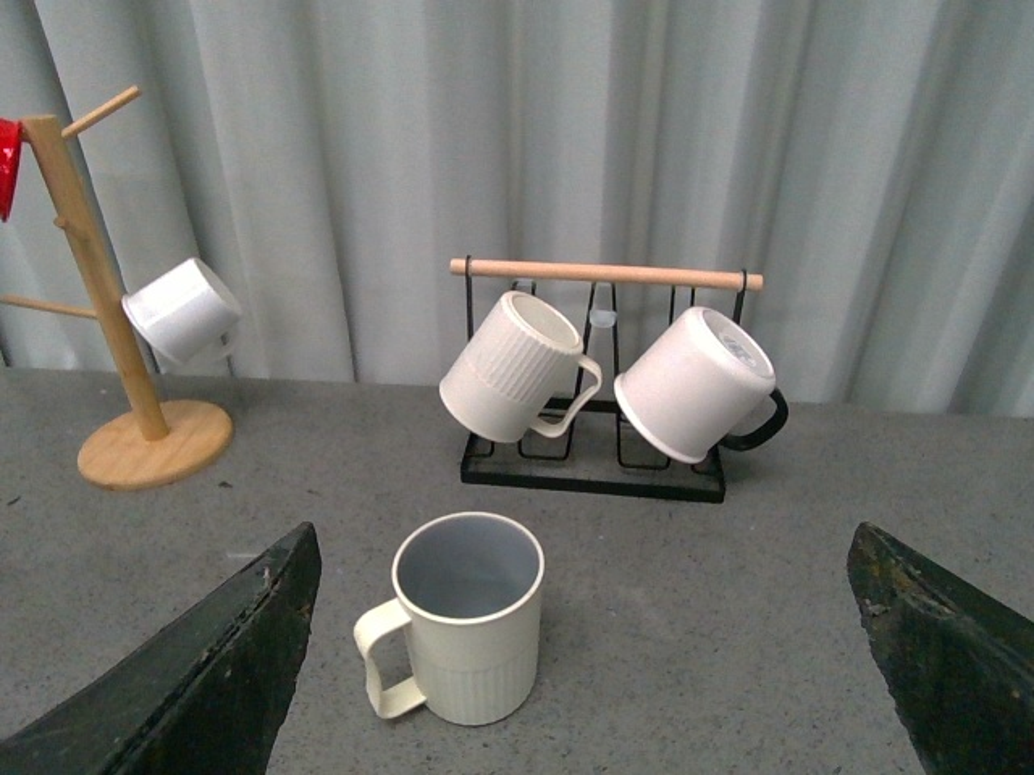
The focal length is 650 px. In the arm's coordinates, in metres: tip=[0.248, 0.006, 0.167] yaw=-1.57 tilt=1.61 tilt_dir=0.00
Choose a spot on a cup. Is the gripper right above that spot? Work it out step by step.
Cup: pixel (469, 622)
Going straight down, the gripper lands: below the picture
Error right in the picture ≈ -0.038 m
Error up in the picture ≈ 0.152 m
Picture right, in the arm's axes = (cos(yaw), sin(yaw)) = (cos(-1.57), sin(-1.57)) = (0.001, -1.000)
Picture up, in the arm's axes = (-sin(yaw), cos(yaw)) = (1.000, 0.001)
Move = error right × picture right + error up × picture up = -0.038 × (0.001, -1.000) + 0.152 × (1.000, 0.001) = (0.152, 0.038) m
Target = tip + move = (0.248, 0.006) + (0.152, 0.038) = (0.400, 0.044) m
Distance to move = √(0.152² + 0.038²) = 0.157 m
Lined up (within 0.02 m)? 0.157 ≥ 0.02, so no
